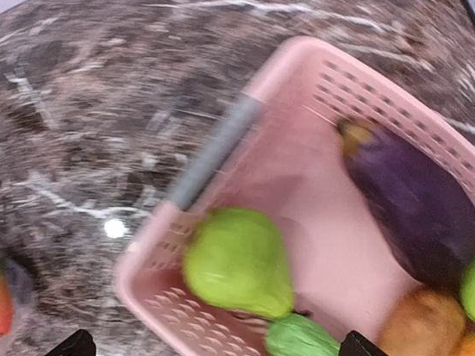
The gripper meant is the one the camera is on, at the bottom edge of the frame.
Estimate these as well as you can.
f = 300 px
To land the fingertips on the purple eggplant at (x=428, y=221), translate the gripper 13.4 centimeters to the right, 1.0 centimeters up and 7.3 centimeters forward.
For alignment with the green fruit at (x=235, y=261), the direction of travel is right.
Depth-wise, along the approach, the green fruit at (x=235, y=261) lies in front of the fingers by 8.1 centimeters.
